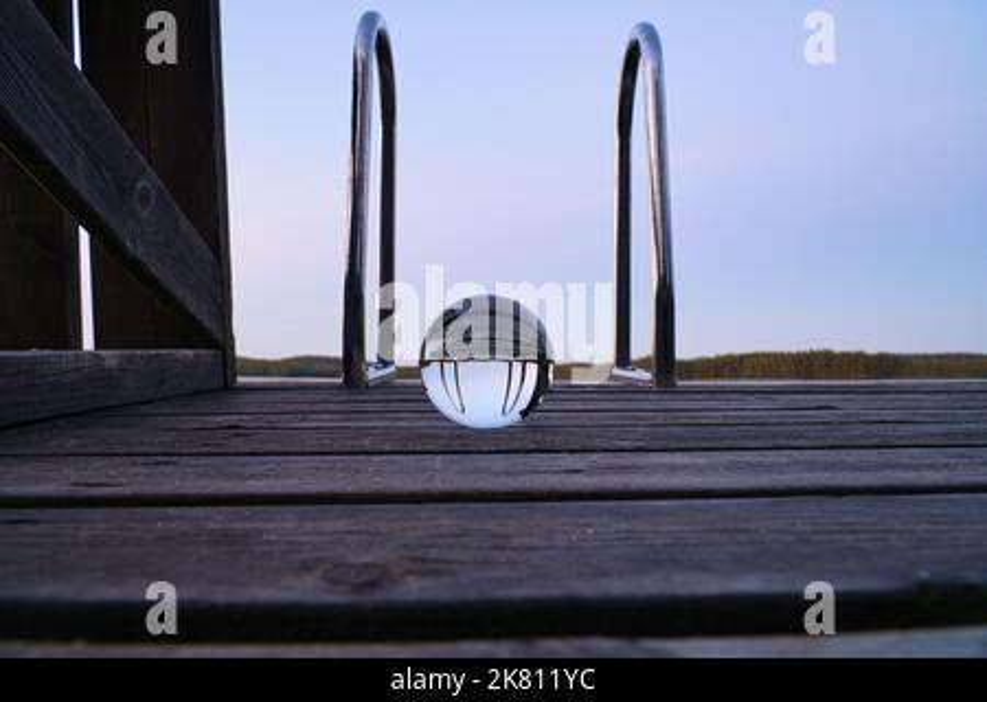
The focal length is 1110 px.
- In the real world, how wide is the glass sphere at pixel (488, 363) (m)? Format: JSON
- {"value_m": 0.080}
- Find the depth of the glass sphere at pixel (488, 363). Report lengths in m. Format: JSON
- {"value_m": 0.668}
